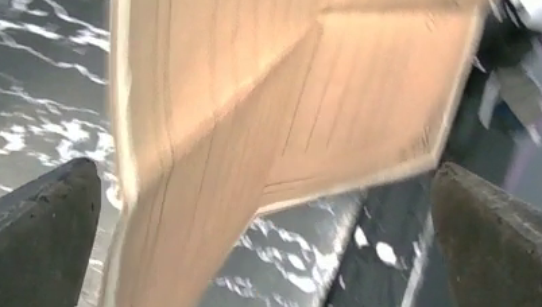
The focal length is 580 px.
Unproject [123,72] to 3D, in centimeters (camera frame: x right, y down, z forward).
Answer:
(-2.6, -1.4, 10.0)

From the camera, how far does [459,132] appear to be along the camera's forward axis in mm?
619

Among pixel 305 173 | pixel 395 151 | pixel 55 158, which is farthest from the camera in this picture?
pixel 55 158

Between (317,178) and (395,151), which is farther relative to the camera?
(395,151)

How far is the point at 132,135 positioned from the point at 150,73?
0.039 ft

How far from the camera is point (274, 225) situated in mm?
550

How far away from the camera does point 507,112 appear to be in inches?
25.20

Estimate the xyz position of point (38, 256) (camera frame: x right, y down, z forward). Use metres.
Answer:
(-0.045, 0.020, 0.114)

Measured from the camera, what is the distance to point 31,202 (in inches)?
4.40

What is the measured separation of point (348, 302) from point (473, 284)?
42.9 cm

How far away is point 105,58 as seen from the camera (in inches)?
22.90

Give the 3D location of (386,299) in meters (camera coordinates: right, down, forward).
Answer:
(0.105, 0.132, 0.543)

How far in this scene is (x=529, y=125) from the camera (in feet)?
2.090

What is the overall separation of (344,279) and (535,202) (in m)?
0.224

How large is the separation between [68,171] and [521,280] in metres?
0.095

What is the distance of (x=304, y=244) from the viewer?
54.8cm

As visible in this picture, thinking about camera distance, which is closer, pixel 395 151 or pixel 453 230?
pixel 453 230

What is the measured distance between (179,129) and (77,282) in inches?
1.82

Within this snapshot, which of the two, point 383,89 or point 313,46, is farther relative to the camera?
point 383,89

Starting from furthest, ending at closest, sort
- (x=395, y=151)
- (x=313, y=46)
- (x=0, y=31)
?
(x=0, y=31) → (x=395, y=151) → (x=313, y=46)

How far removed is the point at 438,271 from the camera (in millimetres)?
560

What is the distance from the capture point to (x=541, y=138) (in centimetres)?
63.5

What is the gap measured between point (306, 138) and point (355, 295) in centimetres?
34.1
